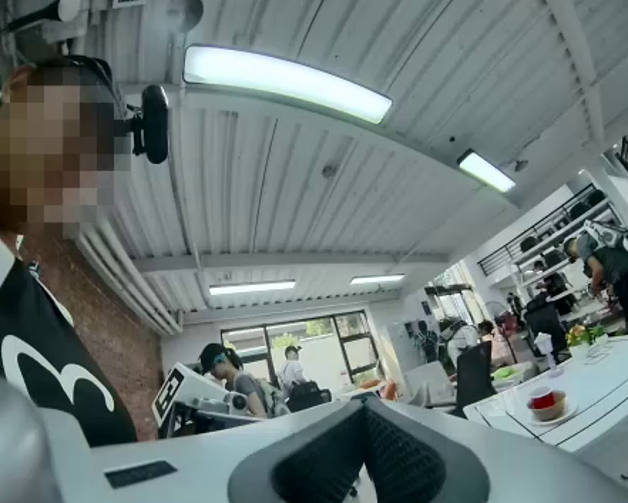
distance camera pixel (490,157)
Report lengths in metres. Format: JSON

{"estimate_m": 2.08}

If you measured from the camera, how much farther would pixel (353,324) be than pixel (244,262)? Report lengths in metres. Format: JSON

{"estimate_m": 1.84}

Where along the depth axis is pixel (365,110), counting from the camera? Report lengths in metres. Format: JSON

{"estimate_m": 1.35}

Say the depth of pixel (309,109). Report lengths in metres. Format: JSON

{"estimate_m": 1.43}

